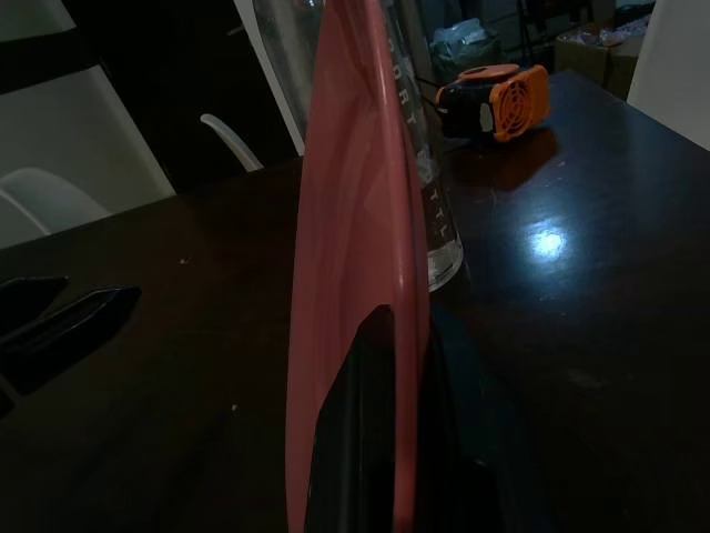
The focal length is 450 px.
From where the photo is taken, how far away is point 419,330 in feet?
0.252

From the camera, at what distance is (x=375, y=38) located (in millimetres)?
84

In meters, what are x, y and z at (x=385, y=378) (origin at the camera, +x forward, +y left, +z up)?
(0.072, -0.005, -0.019)

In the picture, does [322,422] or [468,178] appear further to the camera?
[468,178]

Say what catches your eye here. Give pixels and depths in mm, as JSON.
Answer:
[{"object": "pink plate", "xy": [355, 255], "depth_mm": 160}]

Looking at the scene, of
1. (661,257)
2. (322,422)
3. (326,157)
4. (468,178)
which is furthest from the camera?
(468,178)

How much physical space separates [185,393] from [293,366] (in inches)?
4.38

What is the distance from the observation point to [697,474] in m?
0.150

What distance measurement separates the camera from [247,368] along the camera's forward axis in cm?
27.3

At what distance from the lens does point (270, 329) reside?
0.978 ft

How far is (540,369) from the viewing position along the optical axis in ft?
0.663

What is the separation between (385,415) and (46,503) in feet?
0.843

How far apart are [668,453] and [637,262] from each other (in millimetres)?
109

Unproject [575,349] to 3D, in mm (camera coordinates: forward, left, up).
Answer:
(204, -102, -39)

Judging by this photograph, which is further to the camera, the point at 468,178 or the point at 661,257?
the point at 468,178

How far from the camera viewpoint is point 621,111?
1.246 ft

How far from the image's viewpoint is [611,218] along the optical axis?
270mm

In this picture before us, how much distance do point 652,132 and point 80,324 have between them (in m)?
0.399
